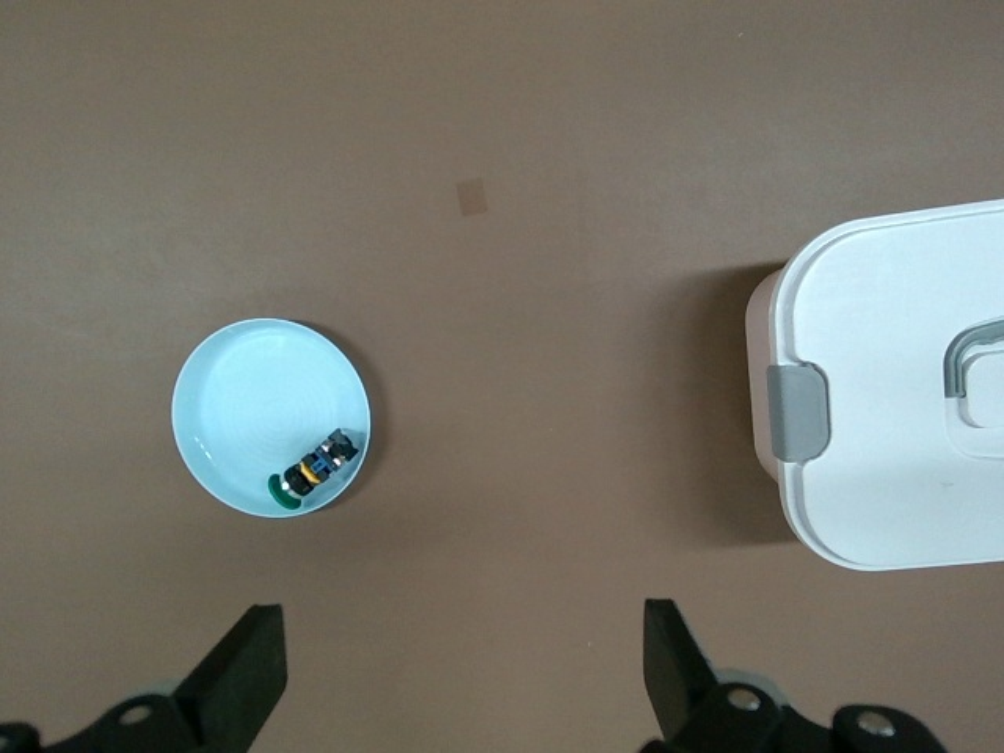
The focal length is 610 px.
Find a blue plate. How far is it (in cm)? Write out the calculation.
Location: (243, 416)
Edges: (171, 418), (371, 418)
Apparent size = 371 - 171 = 200 px
Physical size: about 18.6 cm
Depth = focal length * physical size / apparent size = 610 * 18.6 / 200 = 56.7 cm
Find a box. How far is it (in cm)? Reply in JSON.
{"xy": [894, 408], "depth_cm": 39.3}
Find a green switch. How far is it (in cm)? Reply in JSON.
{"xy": [319, 468], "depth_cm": 53.6}
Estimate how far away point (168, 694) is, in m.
0.110
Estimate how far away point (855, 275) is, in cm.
38.3
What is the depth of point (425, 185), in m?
0.540
